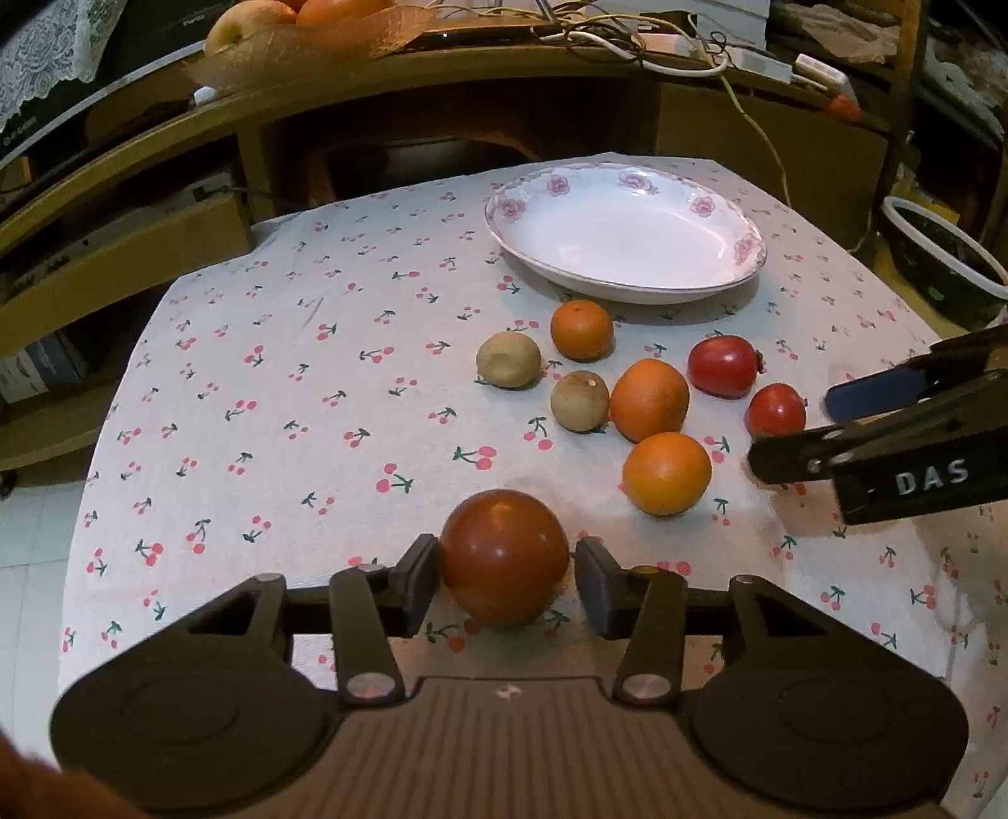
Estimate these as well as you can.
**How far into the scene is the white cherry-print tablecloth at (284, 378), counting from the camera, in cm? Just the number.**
23.0

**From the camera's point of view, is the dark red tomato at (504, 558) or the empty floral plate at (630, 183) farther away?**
empty floral plate

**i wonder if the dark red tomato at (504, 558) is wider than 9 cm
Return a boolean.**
False

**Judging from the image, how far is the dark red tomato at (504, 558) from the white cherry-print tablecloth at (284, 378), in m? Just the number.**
0.171

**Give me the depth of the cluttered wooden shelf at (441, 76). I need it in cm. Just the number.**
31.1

